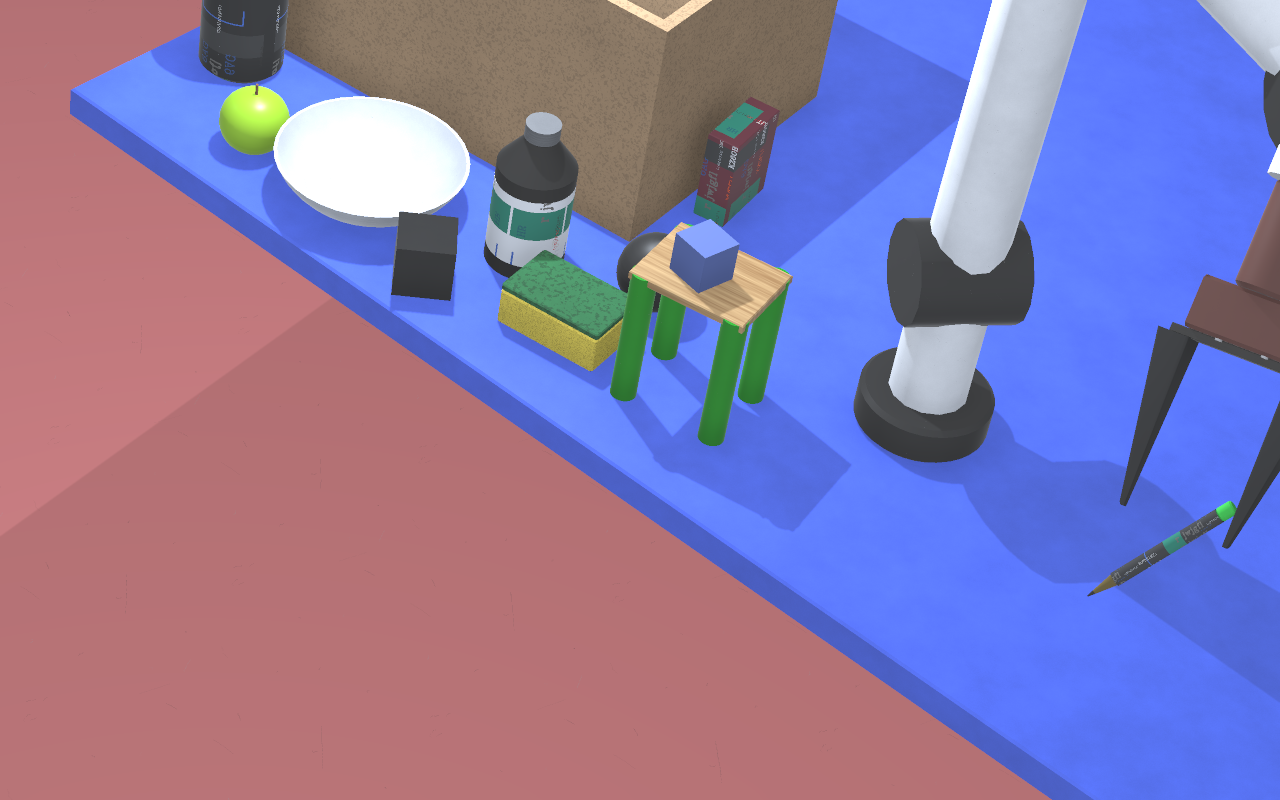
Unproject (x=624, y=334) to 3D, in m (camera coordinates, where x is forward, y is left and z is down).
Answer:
(2.510, 0.012, -0.052)

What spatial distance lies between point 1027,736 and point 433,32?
2.710 ft

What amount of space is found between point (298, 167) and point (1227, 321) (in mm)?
924

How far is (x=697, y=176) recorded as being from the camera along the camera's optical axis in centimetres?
276.2

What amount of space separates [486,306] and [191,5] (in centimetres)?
184.2

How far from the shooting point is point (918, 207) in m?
2.80

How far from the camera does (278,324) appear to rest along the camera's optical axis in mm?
3861

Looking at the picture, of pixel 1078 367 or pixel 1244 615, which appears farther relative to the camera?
pixel 1078 367

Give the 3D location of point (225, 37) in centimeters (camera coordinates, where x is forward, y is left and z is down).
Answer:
(275.8, 36.2, -31.6)

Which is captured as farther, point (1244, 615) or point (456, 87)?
point (456, 87)

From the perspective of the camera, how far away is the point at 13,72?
4.16 metres

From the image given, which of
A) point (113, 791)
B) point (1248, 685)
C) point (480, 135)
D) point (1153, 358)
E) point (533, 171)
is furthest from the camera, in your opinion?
point (113, 791)

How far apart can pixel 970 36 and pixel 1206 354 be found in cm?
47.0

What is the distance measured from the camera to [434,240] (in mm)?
2592

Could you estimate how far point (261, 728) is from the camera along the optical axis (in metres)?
3.37

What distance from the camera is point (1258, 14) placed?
2087 mm

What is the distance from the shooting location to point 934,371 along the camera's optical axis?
2.51 metres

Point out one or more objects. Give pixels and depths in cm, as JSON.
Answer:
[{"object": "box", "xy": [736, 161], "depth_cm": 269.3}, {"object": "bottle", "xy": [531, 197], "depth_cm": 258.8}]
